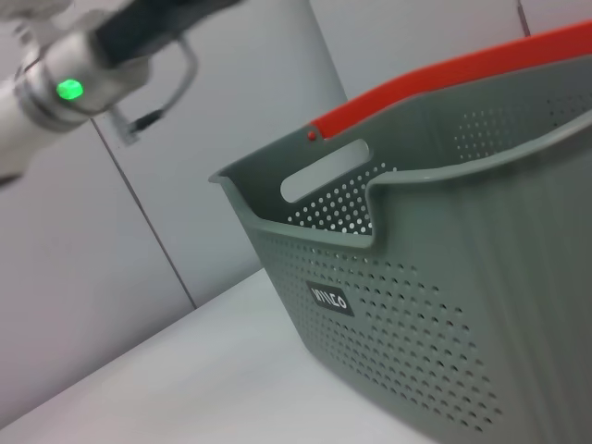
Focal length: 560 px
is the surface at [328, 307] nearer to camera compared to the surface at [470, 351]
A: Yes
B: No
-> B
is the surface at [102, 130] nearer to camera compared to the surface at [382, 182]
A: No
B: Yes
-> A
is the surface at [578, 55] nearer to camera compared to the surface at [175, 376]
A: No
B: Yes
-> B
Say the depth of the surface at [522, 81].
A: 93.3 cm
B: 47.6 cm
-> B
